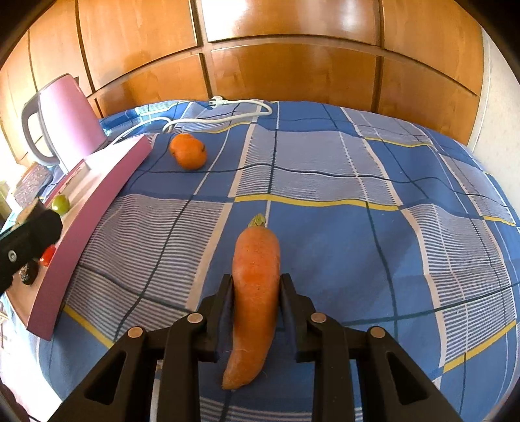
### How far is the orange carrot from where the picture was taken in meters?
Around 0.101 m.

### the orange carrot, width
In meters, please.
Around 0.024 m.

